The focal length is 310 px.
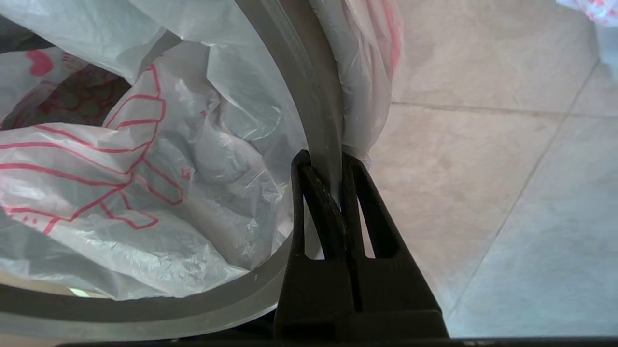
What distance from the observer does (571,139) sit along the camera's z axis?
38.9 cm

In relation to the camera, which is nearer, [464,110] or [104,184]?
[104,184]

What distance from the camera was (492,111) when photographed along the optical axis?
15.12 inches

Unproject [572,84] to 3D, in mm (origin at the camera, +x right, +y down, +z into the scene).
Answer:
(296, -101, 347)

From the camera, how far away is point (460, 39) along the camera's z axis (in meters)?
0.339

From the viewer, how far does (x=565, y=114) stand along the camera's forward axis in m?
0.371

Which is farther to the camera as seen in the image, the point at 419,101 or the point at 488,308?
the point at 488,308

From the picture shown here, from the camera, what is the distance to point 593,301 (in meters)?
0.578

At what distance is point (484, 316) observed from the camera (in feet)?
2.236

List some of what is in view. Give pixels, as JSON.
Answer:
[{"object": "thin grey hoop", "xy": [318, 120]}]

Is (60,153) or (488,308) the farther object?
(488,308)

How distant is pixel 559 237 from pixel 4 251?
0.662 metres

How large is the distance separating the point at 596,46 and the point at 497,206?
244 millimetres

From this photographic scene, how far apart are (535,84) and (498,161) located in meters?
0.114

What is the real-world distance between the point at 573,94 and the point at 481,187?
6.39 inches

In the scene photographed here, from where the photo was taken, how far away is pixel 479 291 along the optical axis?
628 millimetres

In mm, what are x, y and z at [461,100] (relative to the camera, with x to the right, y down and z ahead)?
(186, -90, 382)

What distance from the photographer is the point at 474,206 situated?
48.6 cm
